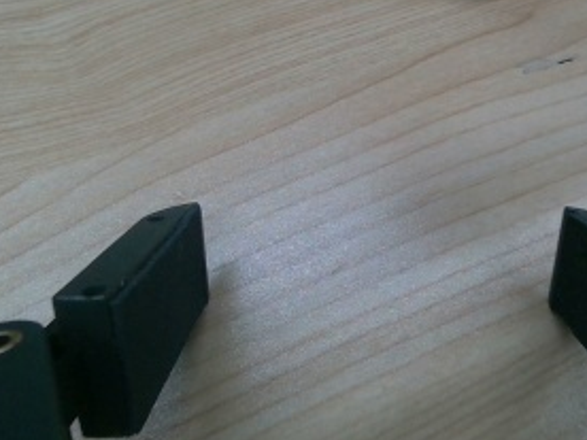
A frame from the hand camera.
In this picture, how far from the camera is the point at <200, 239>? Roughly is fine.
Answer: Approx. 9cm.
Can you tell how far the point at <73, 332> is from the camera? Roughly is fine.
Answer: Approx. 7cm.
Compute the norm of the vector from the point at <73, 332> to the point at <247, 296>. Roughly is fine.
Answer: Approx. 5cm.
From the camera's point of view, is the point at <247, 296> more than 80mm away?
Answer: Yes.
